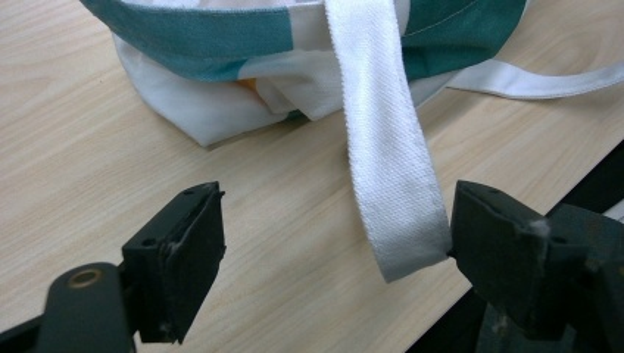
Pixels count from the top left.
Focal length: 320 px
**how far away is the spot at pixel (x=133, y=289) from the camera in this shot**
approximately 65 mm

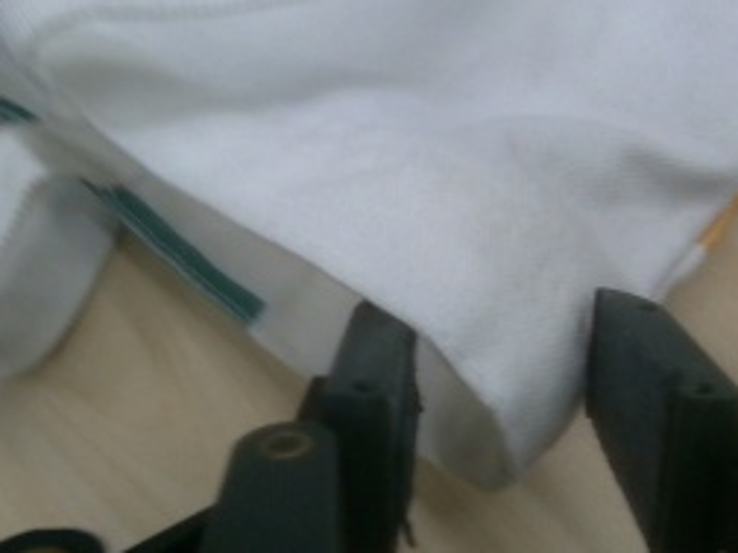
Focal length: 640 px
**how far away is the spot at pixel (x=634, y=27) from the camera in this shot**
approximately 155 mm

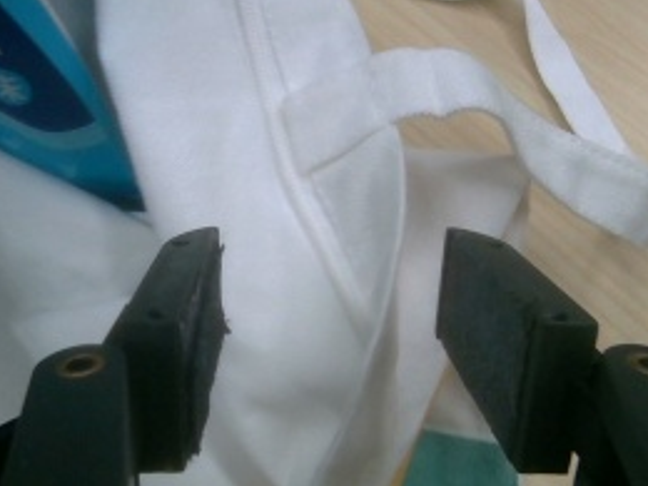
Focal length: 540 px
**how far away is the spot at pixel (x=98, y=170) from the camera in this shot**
approximately 171 mm

